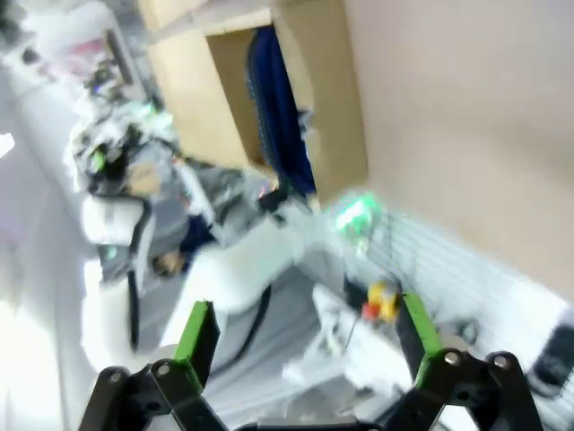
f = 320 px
(1) Which lies at a shorter distance from the camera: the surface at (459, 230) or the surface at (555, 276)?
Solution: the surface at (555, 276)
(2) For the log: distance between the surface at (459, 230) and the surface at (456, 256), in m? Roughly is fine.
Solution: about 0.25 metres
(3) How much farther from the viewer is the surface at (68, 332) than the surface at (475, 218), in m? Roughly is fine.
Solution: about 2.31 metres
(4) Okay, how far behind the surface at (340, 155) does the surface at (30, 272) sit, in m? Roughly is fine.
Solution: about 2.13 metres
(5) i need the depth for the surface at (456, 256)
Measure in m. Roughly is fine.
Solution: about 0.54 metres
